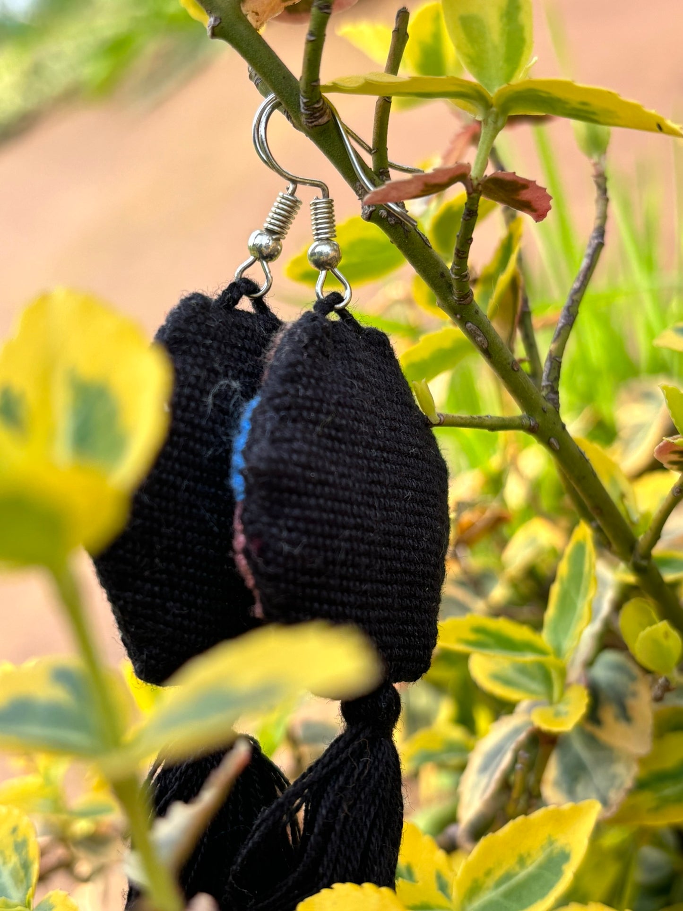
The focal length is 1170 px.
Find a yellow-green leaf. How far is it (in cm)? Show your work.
Location: (249, 684)
Edge pixels: (108, 766), (364, 637)
Span in the image = √((364 − 108)² + (766 − 637)²) = 287 px
Actual span ≈ 2.0 cm
Depth = focal length × actual span ÷ span in the image = 1170 × 2.0 ÷ 287 = 8.2 cm
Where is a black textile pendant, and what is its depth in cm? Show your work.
Location: (190, 492)
Edge pixels: (155, 681), (231, 284)
Span in the image = √((231 − 155)² + (681 − 284)²) = 404 px
Actual span ≈ 4.0 cm
Depth = focal length × actual span ÷ span in the image = 1170 × 4.0 ÷ 404 = 11.6 cm
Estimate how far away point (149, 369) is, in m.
0.08
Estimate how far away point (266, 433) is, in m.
0.11
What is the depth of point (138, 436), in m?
0.08
